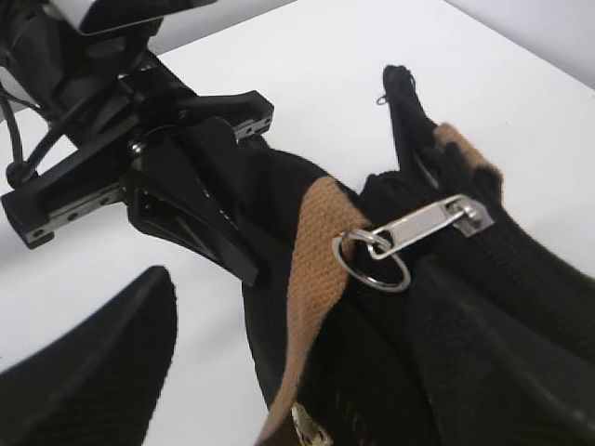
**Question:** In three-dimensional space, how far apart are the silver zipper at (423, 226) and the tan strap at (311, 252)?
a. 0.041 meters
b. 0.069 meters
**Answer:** a.

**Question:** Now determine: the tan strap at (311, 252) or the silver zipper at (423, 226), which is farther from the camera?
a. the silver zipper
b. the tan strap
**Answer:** b.

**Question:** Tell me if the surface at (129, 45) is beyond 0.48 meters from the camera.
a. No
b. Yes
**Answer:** a.

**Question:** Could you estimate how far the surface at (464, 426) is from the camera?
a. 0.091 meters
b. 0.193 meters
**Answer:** a.

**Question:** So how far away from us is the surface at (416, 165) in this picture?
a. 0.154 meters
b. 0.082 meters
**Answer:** a.

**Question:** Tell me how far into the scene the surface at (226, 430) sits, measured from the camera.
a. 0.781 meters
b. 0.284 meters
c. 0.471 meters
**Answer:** b.

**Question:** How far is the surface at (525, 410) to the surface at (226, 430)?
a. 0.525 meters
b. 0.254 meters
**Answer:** b.

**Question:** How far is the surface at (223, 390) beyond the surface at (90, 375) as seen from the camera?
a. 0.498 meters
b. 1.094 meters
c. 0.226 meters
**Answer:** c.

